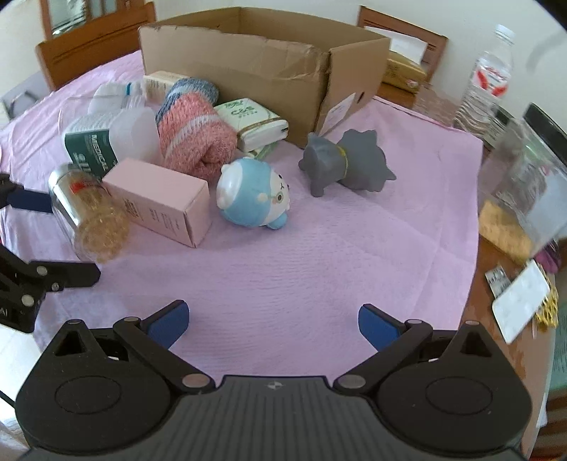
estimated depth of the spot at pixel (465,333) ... 6.9 cm
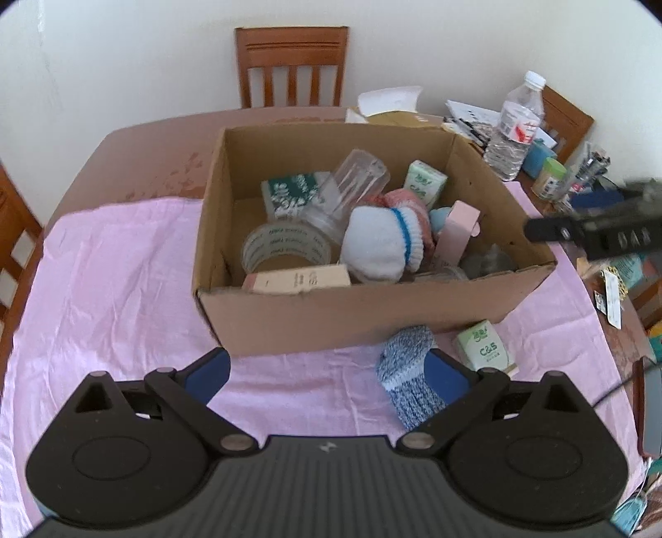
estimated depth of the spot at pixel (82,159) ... 95.6 cm
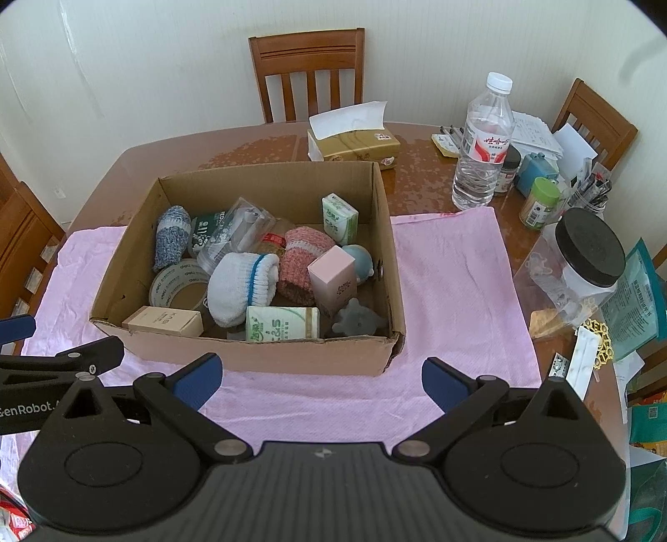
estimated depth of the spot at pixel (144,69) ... 85.0 cm
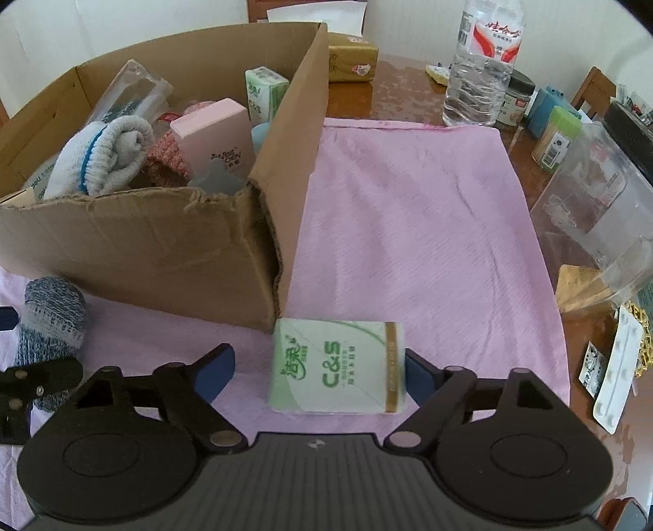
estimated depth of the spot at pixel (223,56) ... 21.1 cm
